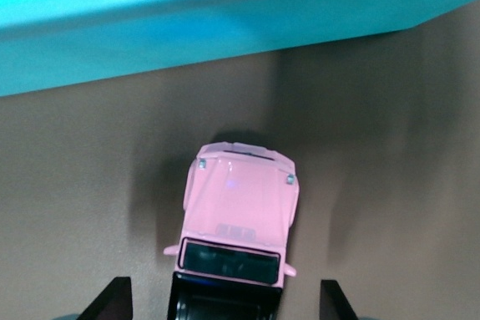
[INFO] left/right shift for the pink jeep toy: right 3 millimetres
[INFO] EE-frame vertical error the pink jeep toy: up 21 millimetres
